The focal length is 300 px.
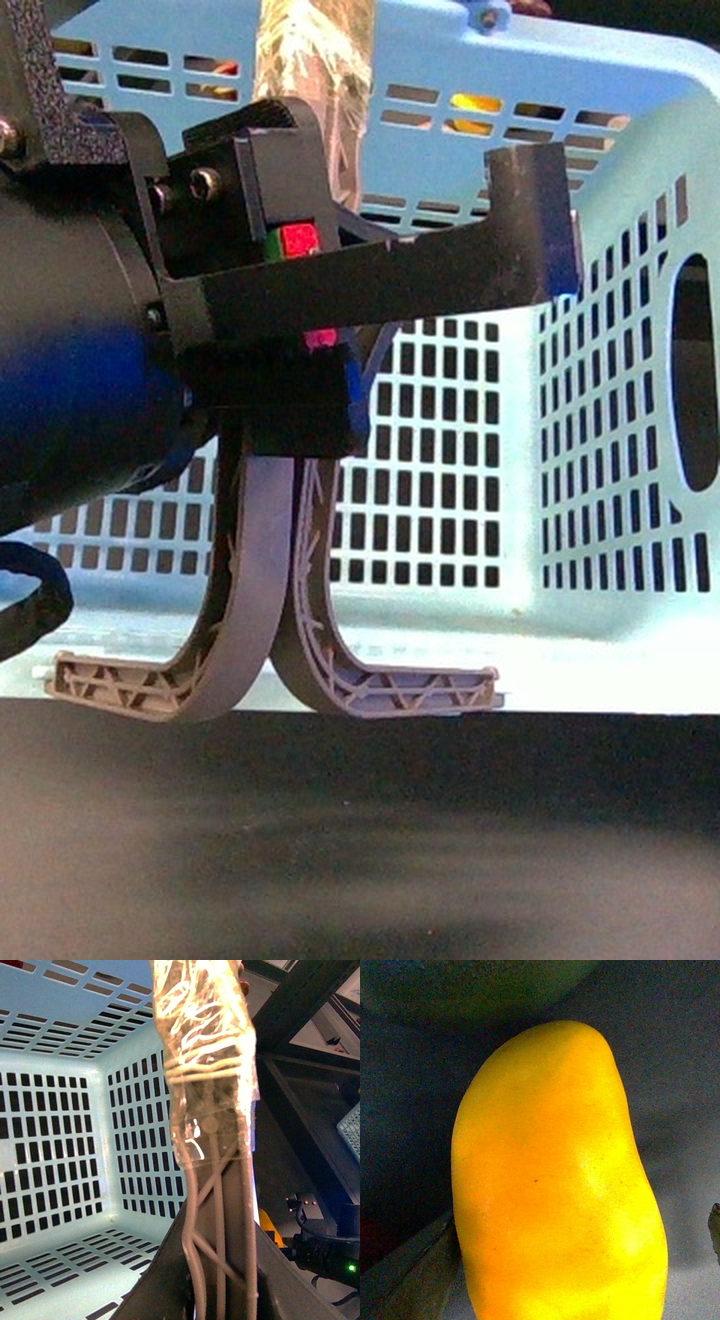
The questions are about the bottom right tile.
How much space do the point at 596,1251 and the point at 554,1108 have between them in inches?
1.41

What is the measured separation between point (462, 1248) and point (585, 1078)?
57 millimetres

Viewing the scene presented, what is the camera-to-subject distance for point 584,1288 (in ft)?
0.233

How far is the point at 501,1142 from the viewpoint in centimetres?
7.4

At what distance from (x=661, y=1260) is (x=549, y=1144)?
0.144 ft

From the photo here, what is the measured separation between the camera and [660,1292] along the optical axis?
0.261 feet

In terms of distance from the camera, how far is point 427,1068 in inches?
4.97

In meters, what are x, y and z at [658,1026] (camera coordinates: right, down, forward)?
(0.048, -0.046, 0.119)

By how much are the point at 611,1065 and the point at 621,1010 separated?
50 mm

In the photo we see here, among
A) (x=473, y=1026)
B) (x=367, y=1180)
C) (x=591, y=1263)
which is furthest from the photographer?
(x=367, y=1180)

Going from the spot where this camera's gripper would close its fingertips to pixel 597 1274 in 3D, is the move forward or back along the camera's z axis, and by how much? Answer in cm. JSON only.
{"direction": "back", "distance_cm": 2.8}

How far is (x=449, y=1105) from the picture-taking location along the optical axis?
0.126 meters

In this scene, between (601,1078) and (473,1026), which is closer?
(601,1078)

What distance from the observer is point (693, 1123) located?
0.387 ft

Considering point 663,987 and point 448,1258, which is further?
point 663,987

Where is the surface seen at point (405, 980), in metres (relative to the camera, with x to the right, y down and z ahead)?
(-0.037, -0.044, 0.085)

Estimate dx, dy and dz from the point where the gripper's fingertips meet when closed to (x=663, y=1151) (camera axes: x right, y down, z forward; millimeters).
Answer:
(37, -19, 19)

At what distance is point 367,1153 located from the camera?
127 mm

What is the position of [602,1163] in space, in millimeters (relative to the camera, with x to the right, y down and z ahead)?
(15, 6, 72)

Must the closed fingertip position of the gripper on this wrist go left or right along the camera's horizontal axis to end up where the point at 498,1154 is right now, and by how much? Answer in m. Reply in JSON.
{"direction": "left", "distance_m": 0.024}

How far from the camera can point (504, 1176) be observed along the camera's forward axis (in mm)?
73

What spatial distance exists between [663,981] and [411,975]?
0.095 metres

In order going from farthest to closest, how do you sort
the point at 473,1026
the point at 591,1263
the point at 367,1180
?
the point at 367,1180
the point at 473,1026
the point at 591,1263

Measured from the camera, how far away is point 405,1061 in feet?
0.416

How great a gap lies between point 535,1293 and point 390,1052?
0.361ft

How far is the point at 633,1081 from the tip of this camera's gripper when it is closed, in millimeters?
58

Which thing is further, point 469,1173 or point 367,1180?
point 367,1180
